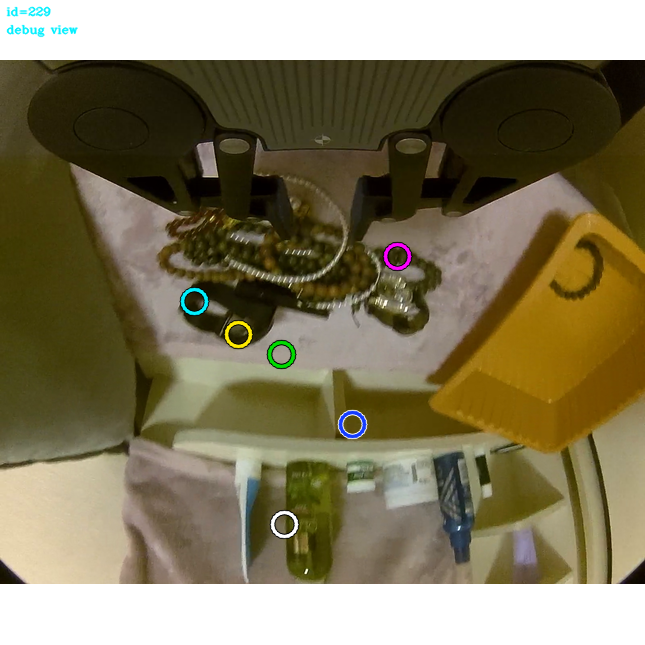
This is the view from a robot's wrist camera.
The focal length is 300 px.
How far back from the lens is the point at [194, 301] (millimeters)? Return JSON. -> {"result_mm": 228}
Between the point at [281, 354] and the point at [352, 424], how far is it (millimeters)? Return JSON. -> {"result_mm": 157}
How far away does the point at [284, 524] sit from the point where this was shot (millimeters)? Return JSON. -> {"result_mm": 267}
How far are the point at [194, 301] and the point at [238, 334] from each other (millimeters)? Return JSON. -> {"result_mm": 47}
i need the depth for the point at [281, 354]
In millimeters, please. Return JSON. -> {"result_mm": 306}
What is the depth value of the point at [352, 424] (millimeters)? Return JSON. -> {"result_mm": 382}
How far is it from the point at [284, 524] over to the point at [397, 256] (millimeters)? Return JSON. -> {"result_mm": 300}
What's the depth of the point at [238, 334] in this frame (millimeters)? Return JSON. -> {"result_mm": 224}
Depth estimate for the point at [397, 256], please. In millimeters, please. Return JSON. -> {"result_mm": 213}
